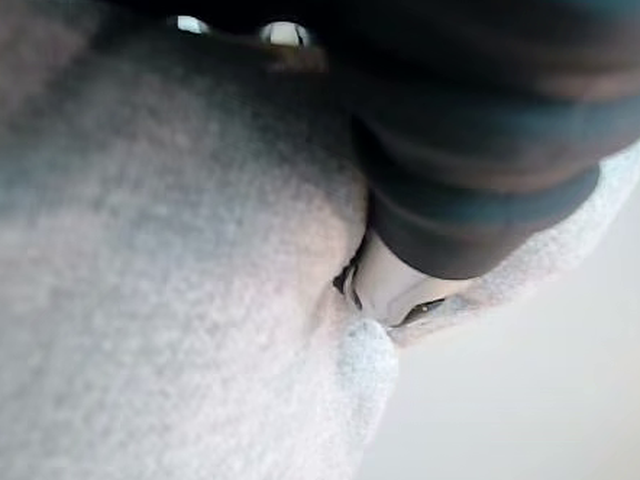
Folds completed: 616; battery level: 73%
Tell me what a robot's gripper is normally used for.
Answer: A gripper is normally used for grasping and holding objects.
Judge whether point <36, 454> lies more than 0.2 metres away from the camera. Yes or no?
Answer: No
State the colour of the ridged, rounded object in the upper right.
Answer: The ridged object is black.
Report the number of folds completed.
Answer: 616 folds have been completed.
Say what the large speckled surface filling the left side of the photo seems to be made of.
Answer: Soft woven fabric
